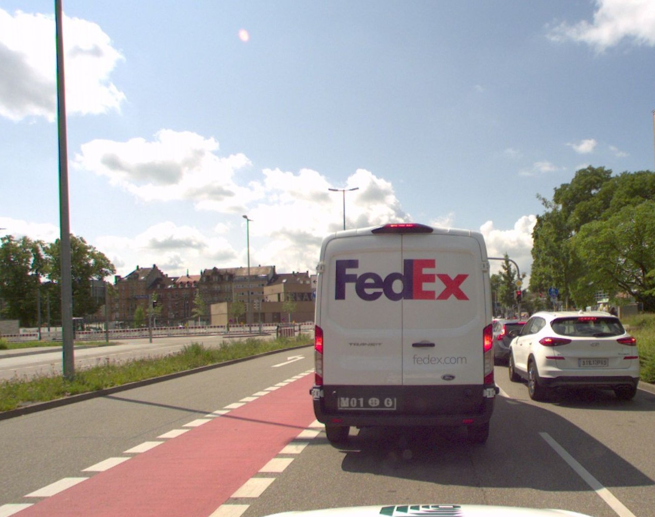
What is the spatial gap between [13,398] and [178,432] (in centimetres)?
430

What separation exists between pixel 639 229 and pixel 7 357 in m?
36.2

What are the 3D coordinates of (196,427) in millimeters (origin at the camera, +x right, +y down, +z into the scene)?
(-1794, 2384, 7244)

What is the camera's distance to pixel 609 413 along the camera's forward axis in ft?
22.6

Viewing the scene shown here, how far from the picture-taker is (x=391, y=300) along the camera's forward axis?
209 inches

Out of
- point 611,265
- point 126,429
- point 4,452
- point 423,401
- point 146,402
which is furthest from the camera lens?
point 611,265

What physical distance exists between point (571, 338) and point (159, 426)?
6579 mm

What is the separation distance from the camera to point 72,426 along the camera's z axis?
25.3ft

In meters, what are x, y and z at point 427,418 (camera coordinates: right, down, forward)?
(1.05, 1.64, 4.93)

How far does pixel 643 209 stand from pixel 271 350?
2267 cm

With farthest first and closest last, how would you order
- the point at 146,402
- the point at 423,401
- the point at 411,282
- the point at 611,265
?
the point at 611,265
the point at 146,402
the point at 411,282
the point at 423,401

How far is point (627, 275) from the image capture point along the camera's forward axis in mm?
27451

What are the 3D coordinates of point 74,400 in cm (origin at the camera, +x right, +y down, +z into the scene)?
(-461, 267, 1001)

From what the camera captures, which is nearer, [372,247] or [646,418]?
[372,247]

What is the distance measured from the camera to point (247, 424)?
7391 millimetres

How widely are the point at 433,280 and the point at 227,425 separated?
3907 mm

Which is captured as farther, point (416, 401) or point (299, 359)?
point (299, 359)

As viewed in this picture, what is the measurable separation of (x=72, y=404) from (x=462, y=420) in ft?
25.9

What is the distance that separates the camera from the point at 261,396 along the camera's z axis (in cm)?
990

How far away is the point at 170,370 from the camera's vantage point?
13845mm

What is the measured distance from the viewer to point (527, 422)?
6.55 metres

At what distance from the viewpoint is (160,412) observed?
28.4ft

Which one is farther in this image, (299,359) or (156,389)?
(299,359)
